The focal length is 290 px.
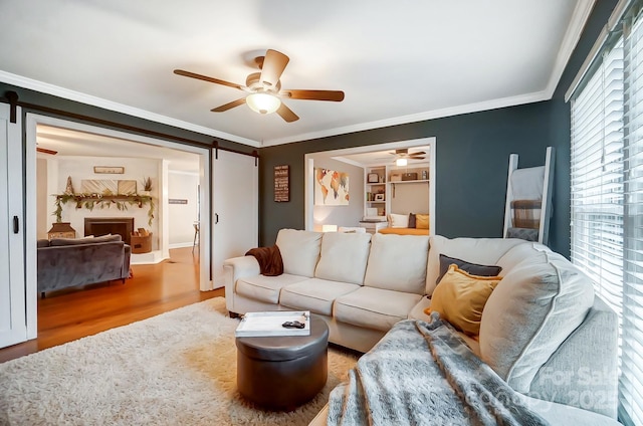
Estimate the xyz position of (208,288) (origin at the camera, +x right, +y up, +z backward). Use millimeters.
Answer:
(-1684, -1130, -4305)

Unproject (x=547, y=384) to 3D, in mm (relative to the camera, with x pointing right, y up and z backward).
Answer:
(823, -625, -1054)

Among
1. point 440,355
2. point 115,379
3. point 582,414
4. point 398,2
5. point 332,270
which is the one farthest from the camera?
point 332,270

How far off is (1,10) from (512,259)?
3.52 meters

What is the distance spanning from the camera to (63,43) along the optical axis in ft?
6.82

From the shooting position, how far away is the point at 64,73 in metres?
2.54

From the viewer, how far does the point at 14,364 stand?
2.20 meters

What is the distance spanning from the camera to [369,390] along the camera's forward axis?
3.43 ft

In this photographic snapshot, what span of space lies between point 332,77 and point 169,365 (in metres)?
2.72

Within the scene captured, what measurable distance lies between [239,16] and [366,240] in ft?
7.16

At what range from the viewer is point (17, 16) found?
1.79 meters

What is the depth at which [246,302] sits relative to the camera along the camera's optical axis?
3.01m

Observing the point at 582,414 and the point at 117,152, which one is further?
the point at 117,152

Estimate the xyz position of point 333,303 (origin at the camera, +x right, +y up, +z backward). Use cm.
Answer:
(10, -76, -241)

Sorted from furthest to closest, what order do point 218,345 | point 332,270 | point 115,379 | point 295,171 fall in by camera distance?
point 295,171 → point 332,270 → point 218,345 → point 115,379

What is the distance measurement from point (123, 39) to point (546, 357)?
2.97 meters

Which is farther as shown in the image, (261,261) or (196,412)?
(261,261)

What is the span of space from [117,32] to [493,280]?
114 inches

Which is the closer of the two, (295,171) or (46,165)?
(295,171)

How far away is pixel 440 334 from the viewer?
5.10ft

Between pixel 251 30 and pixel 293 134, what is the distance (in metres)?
2.70

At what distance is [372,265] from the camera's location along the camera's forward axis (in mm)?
2828

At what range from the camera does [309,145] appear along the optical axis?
15.1 ft
